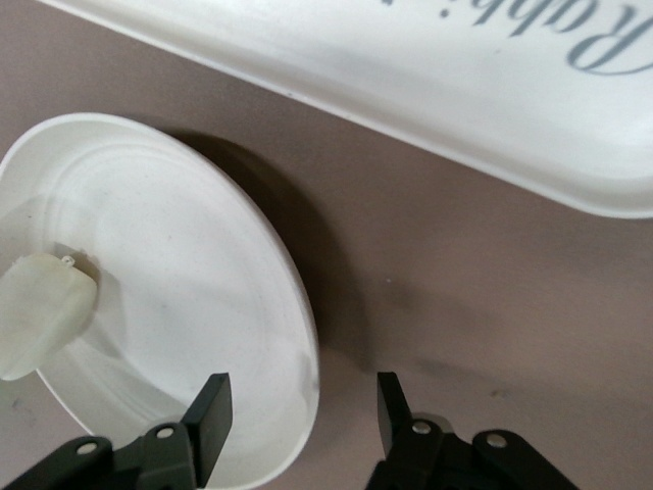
The camera is separated from the point at (127,336) by 23 centimeters.
Looking through the camera, the point at (586,353) is about 14 centimeters away.
In camera coordinates, the point at (552,80) has a depth of 12 centimeters.
The point at (40,114) is more remote from the camera than the point at (474,270) by 6 centimeters.
The z-distance from the camera to the point at (564,397) is 15 centimeters.
The range from the camera to the point at (462,347) is 16 centimeters.
